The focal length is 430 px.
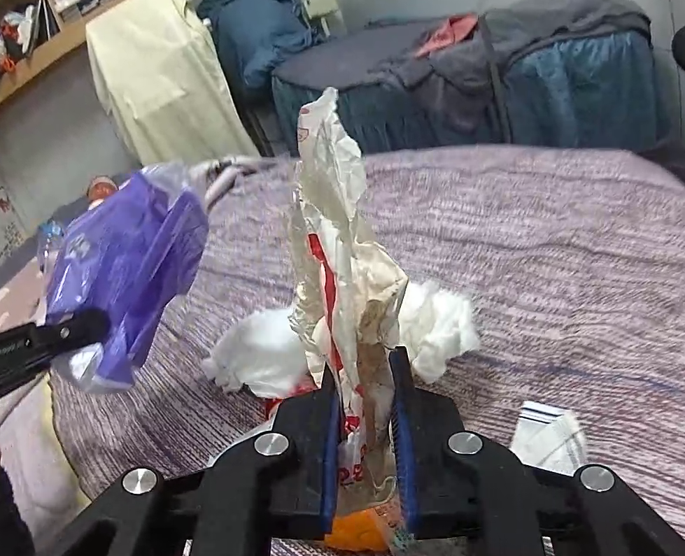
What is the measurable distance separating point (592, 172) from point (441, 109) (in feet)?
1.642

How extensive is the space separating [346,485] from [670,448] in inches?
5.36

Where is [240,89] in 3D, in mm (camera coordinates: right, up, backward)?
(-539, 965, -2030)

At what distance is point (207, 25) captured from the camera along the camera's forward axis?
4.538 ft

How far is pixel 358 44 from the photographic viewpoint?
1584 millimetres

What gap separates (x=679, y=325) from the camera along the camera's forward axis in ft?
0.538

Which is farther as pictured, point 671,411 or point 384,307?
point 671,411

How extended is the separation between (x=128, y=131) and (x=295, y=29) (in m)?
1.322

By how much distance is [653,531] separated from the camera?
5.0cm

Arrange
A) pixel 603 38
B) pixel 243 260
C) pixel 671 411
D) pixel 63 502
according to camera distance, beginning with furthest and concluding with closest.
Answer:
pixel 603 38, pixel 243 260, pixel 63 502, pixel 671 411

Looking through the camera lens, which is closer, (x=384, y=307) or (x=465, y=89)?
(x=384, y=307)

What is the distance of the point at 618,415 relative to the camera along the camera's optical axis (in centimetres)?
15.3

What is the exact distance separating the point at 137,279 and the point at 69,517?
0.199 metres

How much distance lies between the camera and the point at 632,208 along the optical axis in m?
0.235

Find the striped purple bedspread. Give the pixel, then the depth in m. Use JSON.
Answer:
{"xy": [611, 294], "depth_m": 0.197}

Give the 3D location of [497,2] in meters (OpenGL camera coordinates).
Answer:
(0.551, 0.999, -1.258)

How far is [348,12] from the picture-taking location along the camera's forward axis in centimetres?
244.0

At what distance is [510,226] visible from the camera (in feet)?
0.922
